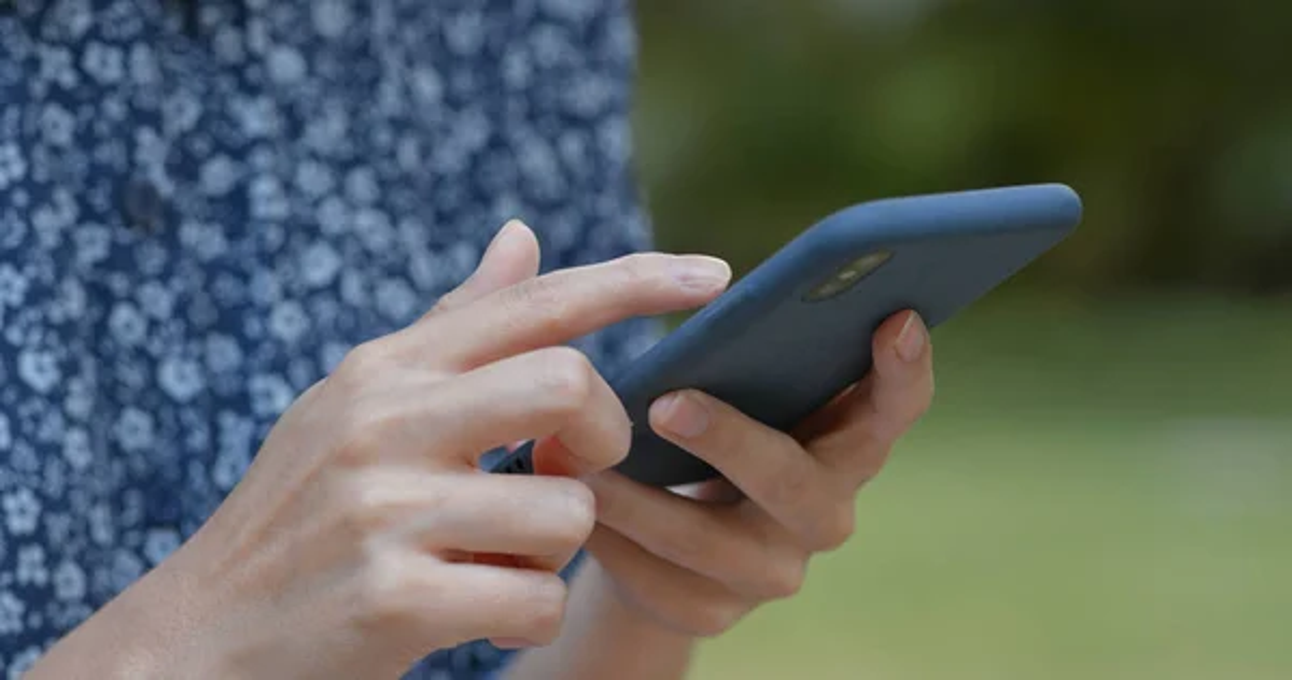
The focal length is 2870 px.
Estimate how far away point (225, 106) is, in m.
0.78
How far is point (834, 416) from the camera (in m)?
0.71
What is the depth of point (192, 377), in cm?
76.1
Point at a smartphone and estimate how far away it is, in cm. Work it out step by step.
Location: (832, 310)
Endpoints: (492, 470), (1064, 186)
Span in pixels = sqrt((1064 - 492)^2 + (470 - 186)^2) = 639 px
Actual span: about 14.2 cm
Depth = focal length * actual span / span in pixels = 2870 * 14.2 / 639 = 63.8 cm
